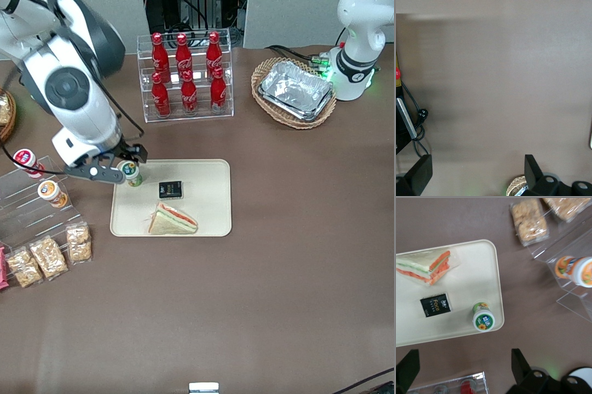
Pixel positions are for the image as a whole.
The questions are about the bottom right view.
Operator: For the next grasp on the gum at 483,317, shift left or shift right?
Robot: right
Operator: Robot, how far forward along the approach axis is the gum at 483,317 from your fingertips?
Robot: 23.1 cm
